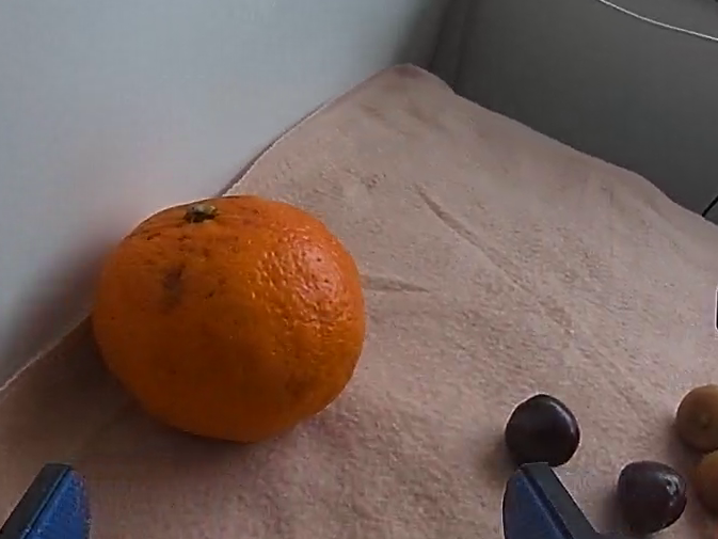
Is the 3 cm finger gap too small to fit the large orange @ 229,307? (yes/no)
Yes
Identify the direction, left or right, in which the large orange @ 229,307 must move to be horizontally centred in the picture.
Right
